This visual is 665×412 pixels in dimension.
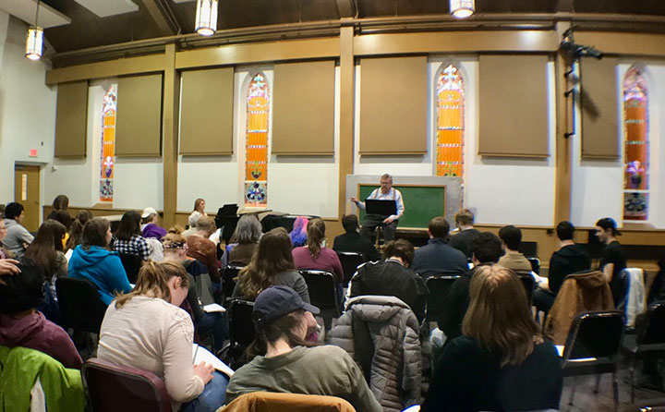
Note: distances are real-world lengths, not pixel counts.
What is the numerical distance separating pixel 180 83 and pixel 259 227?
6.79 m

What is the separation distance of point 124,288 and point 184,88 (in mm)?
7182

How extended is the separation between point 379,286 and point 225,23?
314 inches

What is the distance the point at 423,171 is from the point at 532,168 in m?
2.04

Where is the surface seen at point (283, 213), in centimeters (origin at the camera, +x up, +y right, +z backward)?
(-16, -98, -754)

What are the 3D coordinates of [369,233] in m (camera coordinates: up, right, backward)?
(-0.46, 0.62, -6.36)

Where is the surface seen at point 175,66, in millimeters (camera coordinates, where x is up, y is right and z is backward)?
(3208, -3610, -8734)

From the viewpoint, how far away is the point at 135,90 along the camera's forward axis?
9188 mm

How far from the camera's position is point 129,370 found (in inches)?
54.0

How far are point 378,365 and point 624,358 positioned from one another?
109 inches

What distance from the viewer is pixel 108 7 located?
862cm

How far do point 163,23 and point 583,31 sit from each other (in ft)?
28.2

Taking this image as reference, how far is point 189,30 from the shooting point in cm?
873

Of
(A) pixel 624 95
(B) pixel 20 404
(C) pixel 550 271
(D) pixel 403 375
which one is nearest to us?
(B) pixel 20 404

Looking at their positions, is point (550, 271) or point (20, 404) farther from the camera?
point (550, 271)

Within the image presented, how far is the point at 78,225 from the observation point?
13.7 feet

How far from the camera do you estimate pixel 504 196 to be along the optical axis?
7.39 m

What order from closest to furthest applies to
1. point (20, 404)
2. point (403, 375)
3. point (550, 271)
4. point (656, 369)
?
point (20, 404) < point (403, 375) < point (656, 369) < point (550, 271)

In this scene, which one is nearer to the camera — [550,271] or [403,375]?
[403,375]

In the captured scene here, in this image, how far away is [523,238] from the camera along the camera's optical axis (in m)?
7.18

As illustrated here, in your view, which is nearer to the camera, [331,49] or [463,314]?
[463,314]

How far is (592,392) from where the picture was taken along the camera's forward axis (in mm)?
2805

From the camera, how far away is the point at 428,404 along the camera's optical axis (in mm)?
1353
